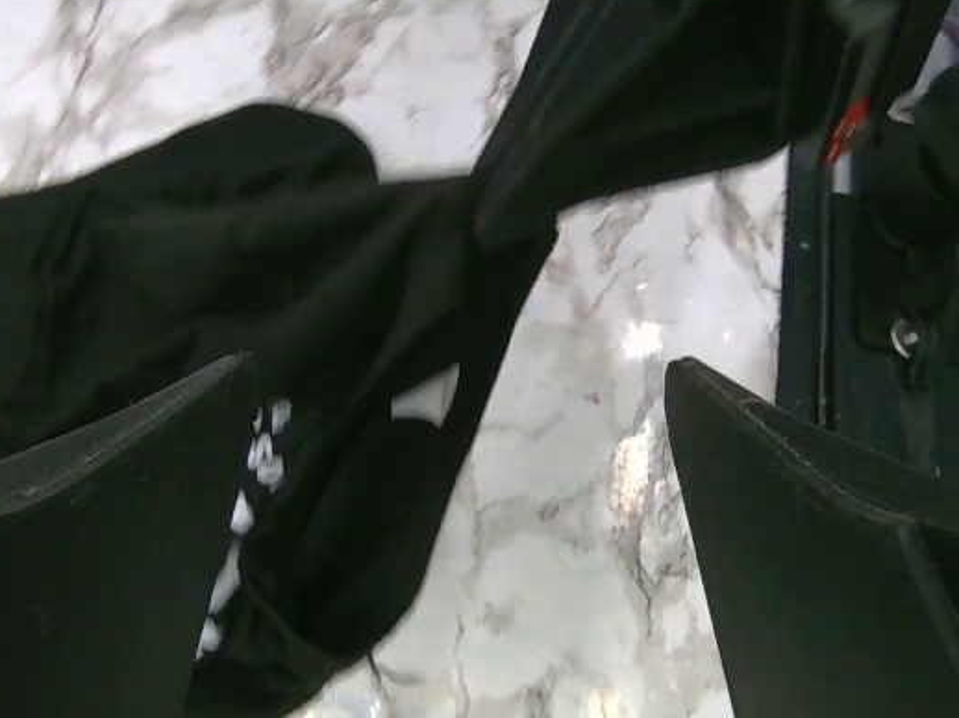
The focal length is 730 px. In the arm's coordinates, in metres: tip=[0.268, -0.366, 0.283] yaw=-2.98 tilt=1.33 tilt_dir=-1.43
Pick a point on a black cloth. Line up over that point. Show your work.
Black cloth: pixel (124, 311)
Where the gripper would land: (437, 534)
Error right in the picture ≈ -0.165 m
Error up in the picture ≈ 0.101 m
Picture right, in the arm's axes = (cos(yaw), sin(yaw)) = (cos(-2.98), sin(-2.98)) = (-0.987, -0.161)
Picture up, in the arm's axes = (-sin(yaw), cos(yaw)) = (0.161, -0.987)
Move = error right × picture right + error up × picture up = -0.165 × (-0.987, -0.161) + 0.101 × (0.161, -0.987) = (0.179, -0.073) m
Goal = tip + move = (0.268, -0.366) + (0.179, -0.073) = (0.447, -0.439) m
Distance to move = √(0.179² + (-0.073)²) = 0.193 m
Lined up before moving (within 0.02 m)? 0.193 ≥ 0.02, so no
